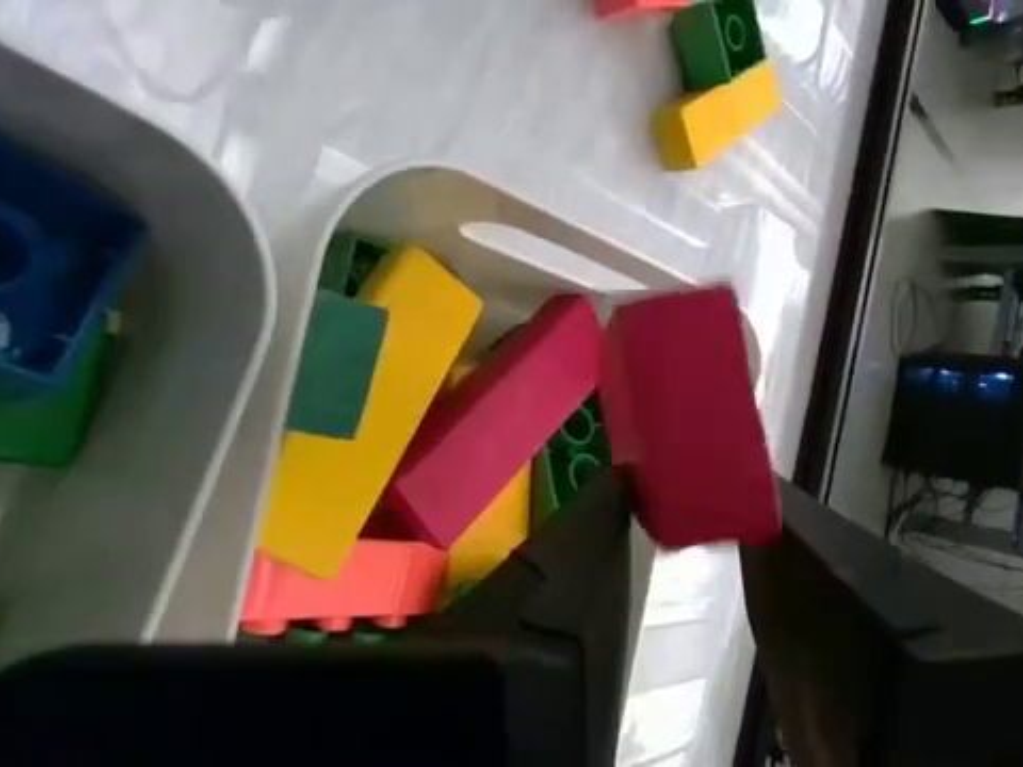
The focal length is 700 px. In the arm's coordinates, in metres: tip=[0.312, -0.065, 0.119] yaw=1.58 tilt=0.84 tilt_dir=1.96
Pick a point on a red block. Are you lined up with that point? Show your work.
Red block: pixel (691, 418)
Going straight down, the gripper lands at: (416, 443)
Gap right in the image: about -0.019 m (as if seen from straight overhead; perspective puts the point's pixel right of the landing spot)
Gap up in the image: about 0.016 m
Image right, in the arm's axes = (cos(yaw), sin(yaw)) = (cos(1.58), sin(1.58)) = (-0.009, 1.000)
Image up, in the arm's axes = (-sin(yaw), cos(yaw)) = (-1.000, -0.009)
Move = gap right * image right + gap up * image up = -0.019 * (-0.009, 1.000) + 0.016 * (-1.000, -0.009) = (-0.016, -0.019) m
Goal = tip + move = (0.312, -0.065) + (-0.016, -0.019) = (0.296, -0.084) m
Distance to move = sqrt((-0.016)^2 + (-0.019)^2) = 0.025 m
Lined up (within 0.02 m)? 0.025 >= 0.02, so no
